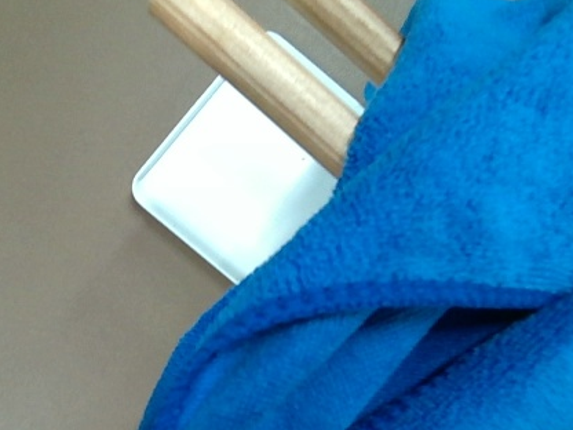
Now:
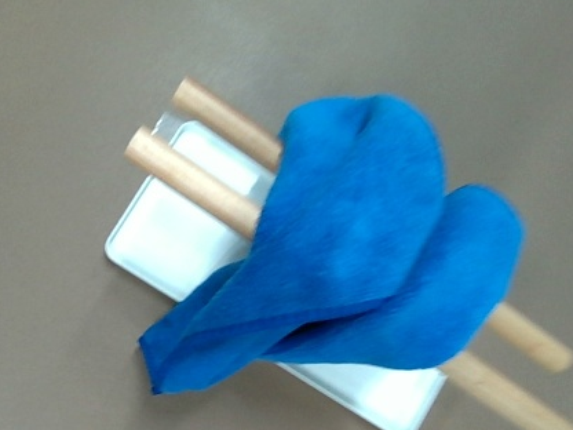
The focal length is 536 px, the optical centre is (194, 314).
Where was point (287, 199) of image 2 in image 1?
[408, 104]
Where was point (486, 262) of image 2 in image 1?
out of view
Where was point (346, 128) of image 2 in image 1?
[513, 19]
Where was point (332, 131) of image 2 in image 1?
[490, 19]
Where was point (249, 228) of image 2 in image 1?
[337, 150]
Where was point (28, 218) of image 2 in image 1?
[39, 136]
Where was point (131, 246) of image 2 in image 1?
[166, 188]
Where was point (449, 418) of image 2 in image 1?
out of view
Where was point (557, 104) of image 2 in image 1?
out of view
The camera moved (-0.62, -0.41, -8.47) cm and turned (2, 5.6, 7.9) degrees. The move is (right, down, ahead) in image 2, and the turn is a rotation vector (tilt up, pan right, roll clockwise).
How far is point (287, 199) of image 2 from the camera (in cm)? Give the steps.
Same point in image 1: (408, 104)
Lens distortion: small
Without the rotation = (408, 104) rotated by (-2, -5.6, -7.9) degrees = (319, 109)
Disparity in y = 109 - 199 = -90 px
Pixels from centre = 109 - 314 = -205 px
Depth = (focal length × move down - pixels from centre × move ahead) / disparity = (536 × (-0.41) - (-205) × (-8.47)) / (-90) = (-219.76 - 1736.35) / (-90) = -1956.11 / (-90) = 21.7 cm
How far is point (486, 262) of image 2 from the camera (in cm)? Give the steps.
Same point in image 1: out of view, so can't triangulate
Depth by eye ≈ 23.5 cm
